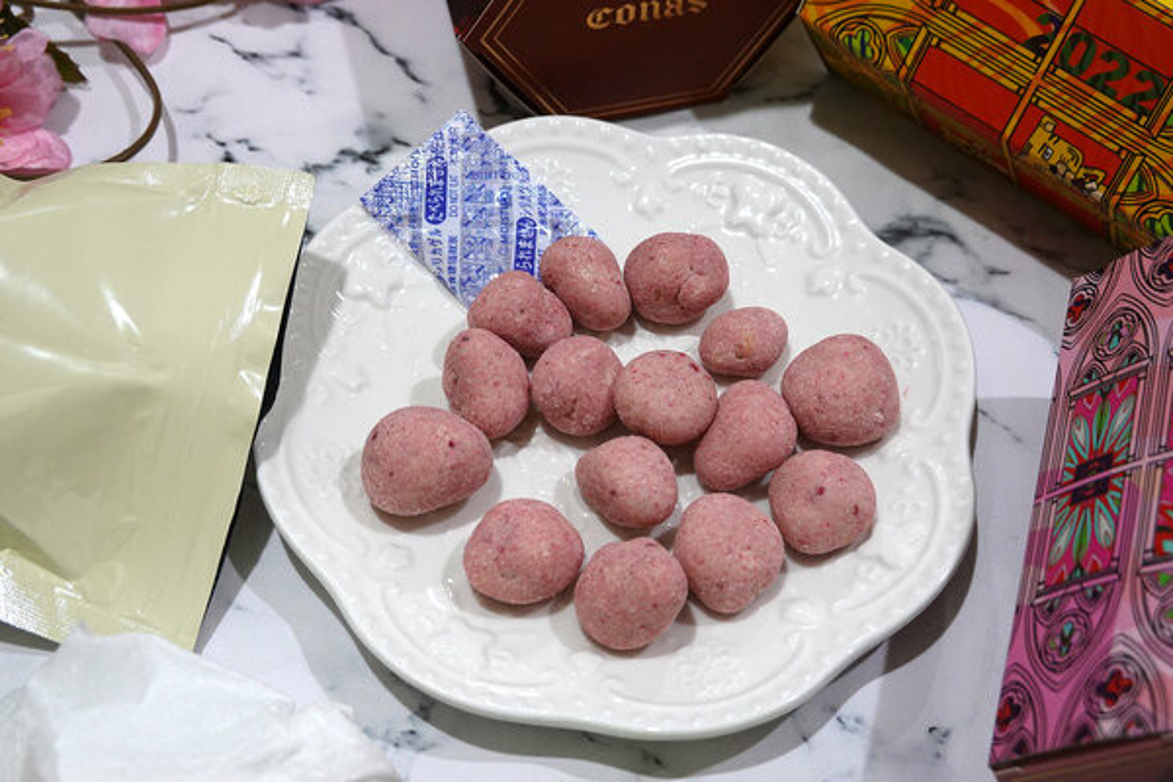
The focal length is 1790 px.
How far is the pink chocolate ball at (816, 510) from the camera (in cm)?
44.8
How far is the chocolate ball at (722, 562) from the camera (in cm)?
43.9
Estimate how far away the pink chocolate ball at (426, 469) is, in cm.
44.8
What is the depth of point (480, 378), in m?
0.453
